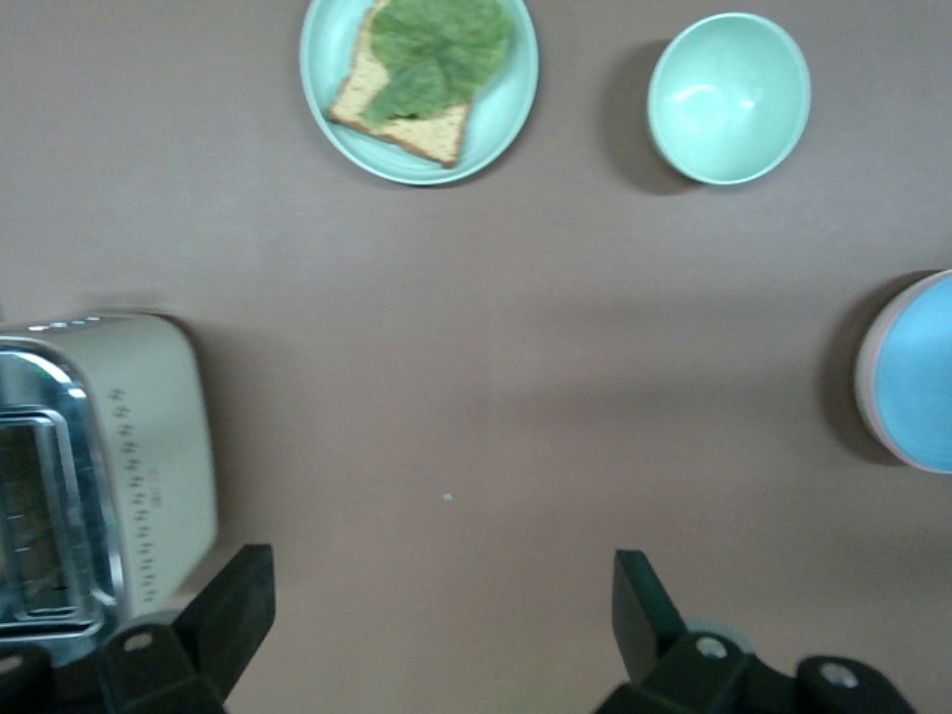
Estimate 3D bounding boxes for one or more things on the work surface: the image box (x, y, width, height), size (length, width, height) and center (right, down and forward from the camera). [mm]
1. mint green bowl: [647, 12, 164, 172], [133, 126, 51], [213, -219, 499] mm

